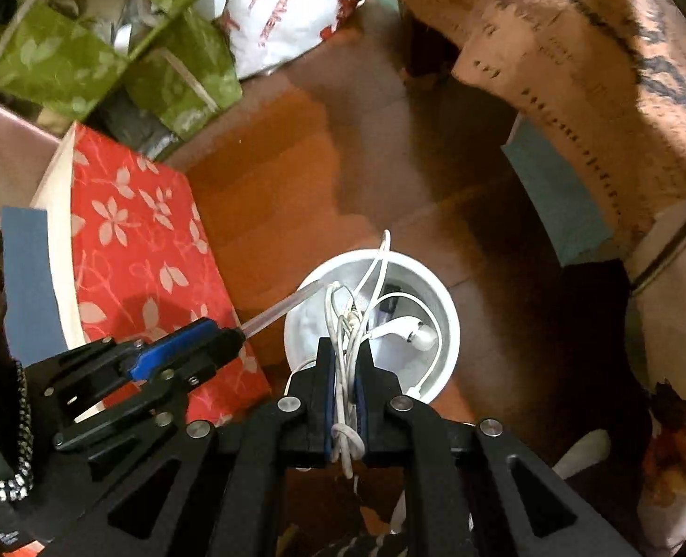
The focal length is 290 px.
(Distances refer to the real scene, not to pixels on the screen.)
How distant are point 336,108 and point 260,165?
197 millimetres

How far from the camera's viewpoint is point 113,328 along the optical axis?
246 mm

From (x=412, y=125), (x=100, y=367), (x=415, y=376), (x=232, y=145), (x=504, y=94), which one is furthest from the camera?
(x=232, y=145)

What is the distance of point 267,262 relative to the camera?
0.520 metres

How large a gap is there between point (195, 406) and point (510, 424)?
0.505 metres

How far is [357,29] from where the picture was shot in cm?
52.1

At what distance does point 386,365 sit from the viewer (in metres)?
0.431

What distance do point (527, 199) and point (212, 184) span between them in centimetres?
63.5

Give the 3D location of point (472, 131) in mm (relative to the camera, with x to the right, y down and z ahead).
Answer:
(243, -275, 450)

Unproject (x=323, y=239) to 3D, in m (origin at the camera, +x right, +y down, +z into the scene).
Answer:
(-0.034, -0.068, 0.499)

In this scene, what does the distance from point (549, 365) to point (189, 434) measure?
0.534 metres

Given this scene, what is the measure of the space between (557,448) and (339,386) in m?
0.577

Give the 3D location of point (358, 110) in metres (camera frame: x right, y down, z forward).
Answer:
(0.033, -0.335, 0.503)

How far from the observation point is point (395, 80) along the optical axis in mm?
490

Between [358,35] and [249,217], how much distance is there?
1.722 feet

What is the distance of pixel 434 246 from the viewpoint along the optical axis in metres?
0.457

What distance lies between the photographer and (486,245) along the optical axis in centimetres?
43.6

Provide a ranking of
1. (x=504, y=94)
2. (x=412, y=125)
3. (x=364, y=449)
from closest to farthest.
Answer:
(x=364, y=449) < (x=504, y=94) < (x=412, y=125)

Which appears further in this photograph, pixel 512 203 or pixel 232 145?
pixel 232 145

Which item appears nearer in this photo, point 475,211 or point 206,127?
point 475,211

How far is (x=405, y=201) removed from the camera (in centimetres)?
47.2

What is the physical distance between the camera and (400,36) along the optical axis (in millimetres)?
495
